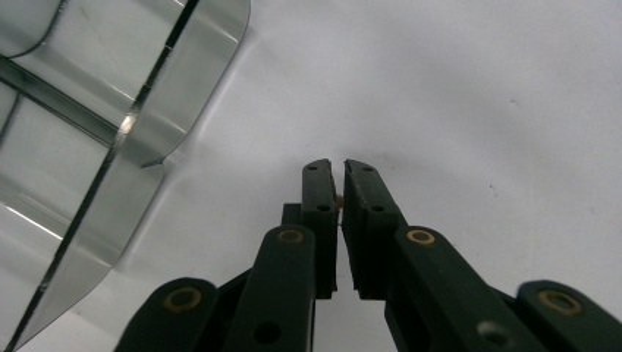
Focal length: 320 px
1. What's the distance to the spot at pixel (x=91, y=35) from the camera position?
11.3 centimetres.
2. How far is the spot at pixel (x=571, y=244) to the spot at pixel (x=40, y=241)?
21.2 centimetres.
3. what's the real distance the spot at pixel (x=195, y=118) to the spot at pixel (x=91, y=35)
4.6 centimetres.
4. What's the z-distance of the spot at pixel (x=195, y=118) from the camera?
11.8 centimetres.
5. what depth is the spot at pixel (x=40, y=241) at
12.8 centimetres.
